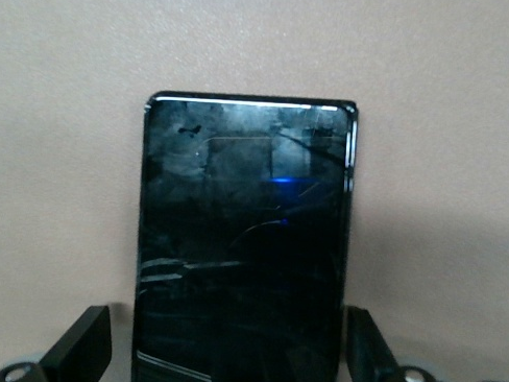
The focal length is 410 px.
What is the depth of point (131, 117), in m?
0.147
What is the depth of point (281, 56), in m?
0.142
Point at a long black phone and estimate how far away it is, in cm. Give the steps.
Location: (243, 263)
Edge pixels: (137, 254), (347, 265)
Size in pixels = √((347 − 137)² + (265 − 254)²) = 210 px
Physical size ≈ 6.9 cm
Distance from the camera = focal length × physical size / size in pixels = 410 × 6.9 / 210 = 13.5 cm
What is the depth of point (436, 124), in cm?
13.9
